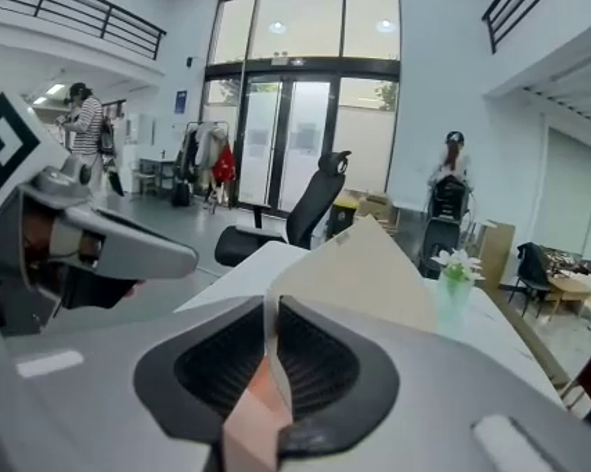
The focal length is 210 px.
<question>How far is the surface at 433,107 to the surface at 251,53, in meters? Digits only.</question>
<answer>2.934</answer>
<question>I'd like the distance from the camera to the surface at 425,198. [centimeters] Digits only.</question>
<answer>249.1</answer>
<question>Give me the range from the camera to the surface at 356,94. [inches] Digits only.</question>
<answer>98.0</answer>
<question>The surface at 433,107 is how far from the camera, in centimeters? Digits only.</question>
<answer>210.1</answer>
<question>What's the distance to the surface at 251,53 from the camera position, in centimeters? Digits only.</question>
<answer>254.0</answer>
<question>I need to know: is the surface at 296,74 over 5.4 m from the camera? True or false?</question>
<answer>False.</answer>
